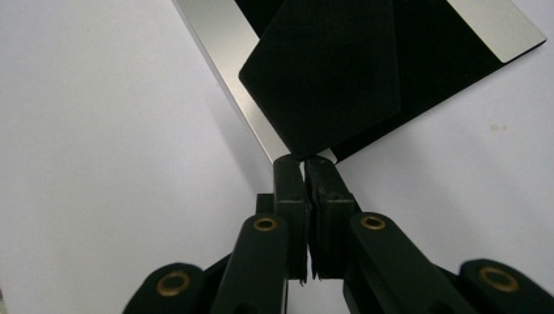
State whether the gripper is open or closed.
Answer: The gripper is closed or very nearly closed, with its two fingertips close together.
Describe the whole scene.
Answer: A black two-fingered gripper with brass-coloured rings at its joints reaches in from the bottom of the view. Its fingertips are at the corner of a flat silver and black object, which has a dark angular piece on top. The area around them is plain and pale.
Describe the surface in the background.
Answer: The background is a plain, whitish surface with soft shadows and a faint small mark on the right.
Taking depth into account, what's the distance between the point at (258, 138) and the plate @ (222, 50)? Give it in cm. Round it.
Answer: approx. 6 cm
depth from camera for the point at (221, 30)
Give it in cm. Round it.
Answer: approx. 16 cm
